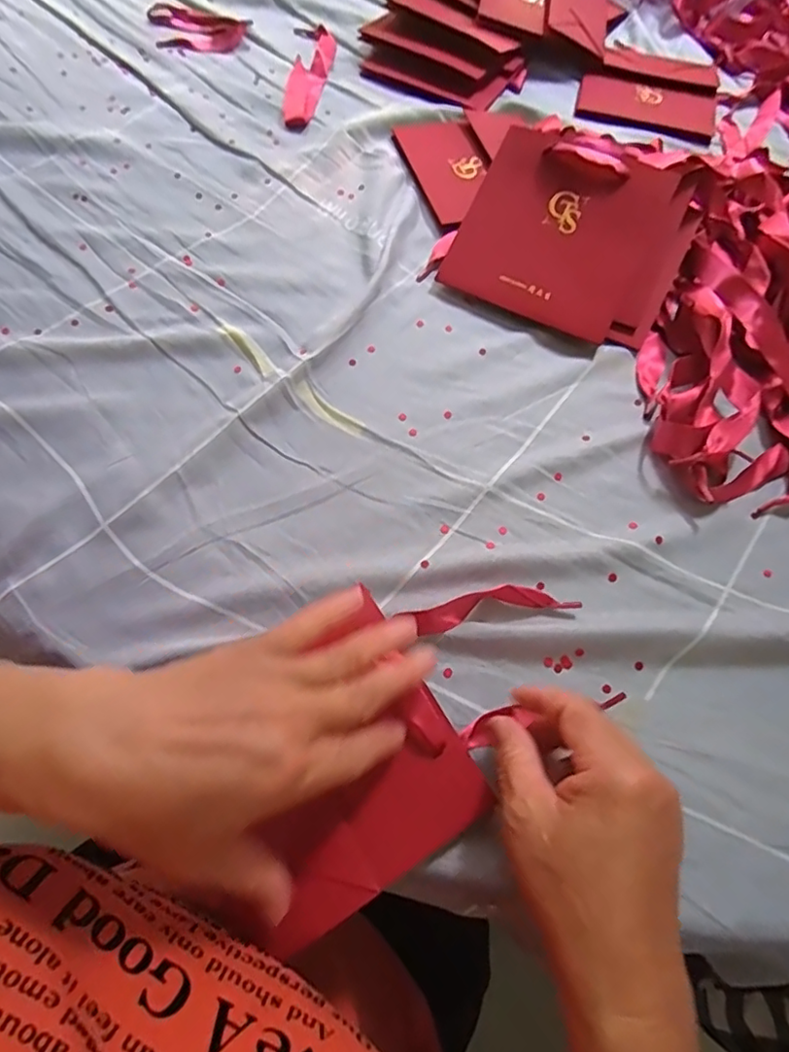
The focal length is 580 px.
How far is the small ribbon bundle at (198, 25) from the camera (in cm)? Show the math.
Opposite edges: (147, 19), (247, 30)
Actual size ≈ 10.5 cm
Size in the image = sqrt((247 - 147)^2 + (30 - 19)^2) = 101 px
Depth = focal length * actual size / size in the image = 580 * 10.5 / 101 = 60.3 cm
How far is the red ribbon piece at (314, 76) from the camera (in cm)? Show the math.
Opposite edges: (325, 28), (287, 128)
Actual size ≈ 10.8 cm
Size in the image = sqrt((325 - 287)^2 + (128 - 28)^2) = 107 px
Depth = focal length * actual size / size in the image = 580 * 10.8 / 107 = 58.5 cm
